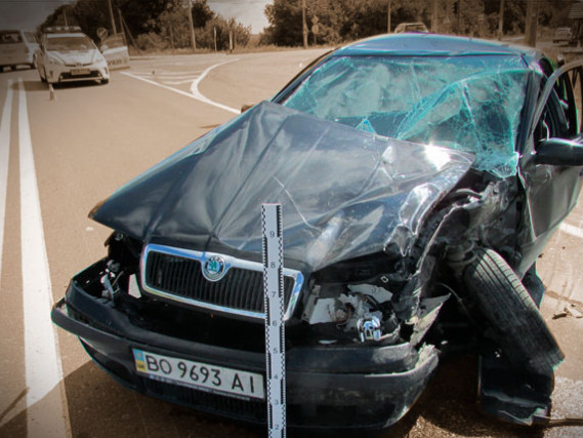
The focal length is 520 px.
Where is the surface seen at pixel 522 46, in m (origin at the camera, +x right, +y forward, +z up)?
(1.62, 3.57, 1.21)

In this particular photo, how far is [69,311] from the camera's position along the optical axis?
231 cm

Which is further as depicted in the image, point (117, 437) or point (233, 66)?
point (233, 66)

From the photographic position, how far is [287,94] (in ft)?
12.1

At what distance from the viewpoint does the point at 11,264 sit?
13.6 ft

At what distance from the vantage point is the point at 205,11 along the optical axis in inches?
2158

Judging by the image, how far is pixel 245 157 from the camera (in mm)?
2632

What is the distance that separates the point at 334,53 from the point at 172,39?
47.5m

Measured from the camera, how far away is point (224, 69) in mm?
19920

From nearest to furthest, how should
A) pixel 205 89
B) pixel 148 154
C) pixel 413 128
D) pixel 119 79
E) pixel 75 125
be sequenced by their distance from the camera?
pixel 413 128
pixel 148 154
pixel 75 125
pixel 205 89
pixel 119 79

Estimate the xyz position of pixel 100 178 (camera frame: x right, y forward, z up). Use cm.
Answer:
(-226, 621, 48)

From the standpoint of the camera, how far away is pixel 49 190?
19.5ft

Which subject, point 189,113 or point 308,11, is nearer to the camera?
point 189,113

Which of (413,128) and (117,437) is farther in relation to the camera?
(413,128)

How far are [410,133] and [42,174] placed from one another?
5261 mm

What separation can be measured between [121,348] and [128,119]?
870 cm

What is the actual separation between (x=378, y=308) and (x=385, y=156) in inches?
34.0

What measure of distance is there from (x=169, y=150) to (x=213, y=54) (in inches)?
1087

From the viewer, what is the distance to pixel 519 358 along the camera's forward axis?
237 centimetres

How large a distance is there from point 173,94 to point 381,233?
1196cm

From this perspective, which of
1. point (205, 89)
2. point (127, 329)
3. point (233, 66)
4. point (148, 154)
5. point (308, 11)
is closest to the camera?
point (127, 329)

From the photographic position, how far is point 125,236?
8.50 ft

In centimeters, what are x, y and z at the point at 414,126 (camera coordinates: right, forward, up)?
(72, 301, 54)
